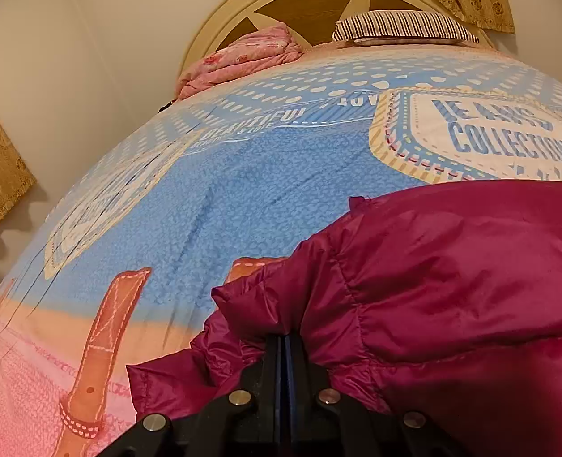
please estimate depth for pixel (134, 263)
21.2 centimeters

please estimate depth for pixel (431, 405)
6.7 centimeters

please estimate depth for pixel (245, 402)
6.5 centimeters

please estimate depth for pixel (108, 410)
11.4 centimeters

please estimate depth for pixel (172, 320)
15.2 centimeters

please estimate depth for pixel (248, 222)
19.8 centimeters

Checking: how far is pixel (108, 410) from pixel (134, 263)?
12.7 centimeters

Q: distance between pixel (248, 222) and pixel (266, 117)?
25.4 centimeters

